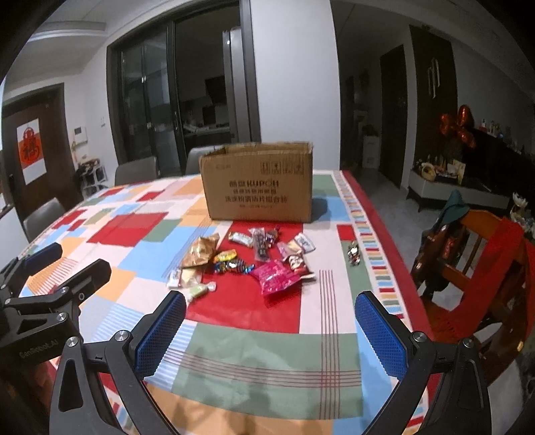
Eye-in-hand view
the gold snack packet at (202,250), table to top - 37 mm
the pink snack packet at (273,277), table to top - 28 mm
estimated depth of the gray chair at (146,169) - 925 mm
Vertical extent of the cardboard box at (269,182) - 149 mm
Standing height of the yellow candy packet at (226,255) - 19 mm
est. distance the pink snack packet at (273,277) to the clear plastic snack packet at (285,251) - 87 mm
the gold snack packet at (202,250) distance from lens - 325 mm
